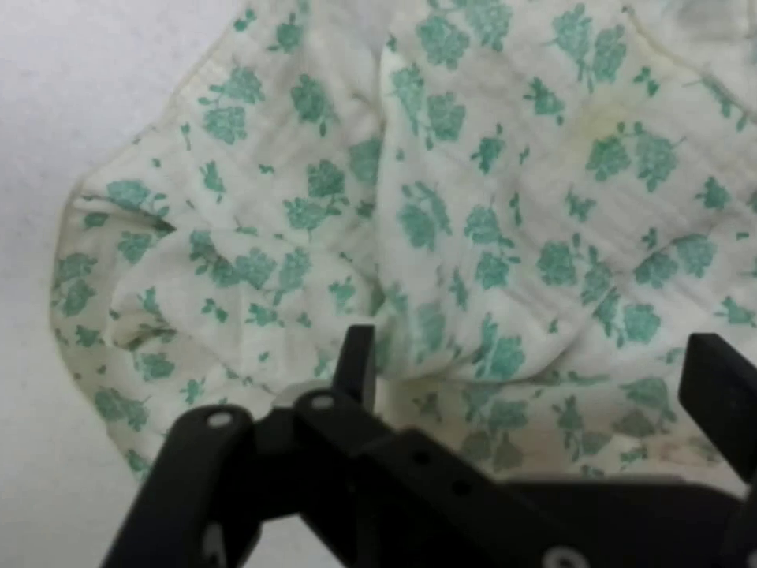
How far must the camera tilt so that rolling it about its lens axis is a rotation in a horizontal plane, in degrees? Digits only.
26
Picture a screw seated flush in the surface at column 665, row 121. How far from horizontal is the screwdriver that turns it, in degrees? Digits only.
71
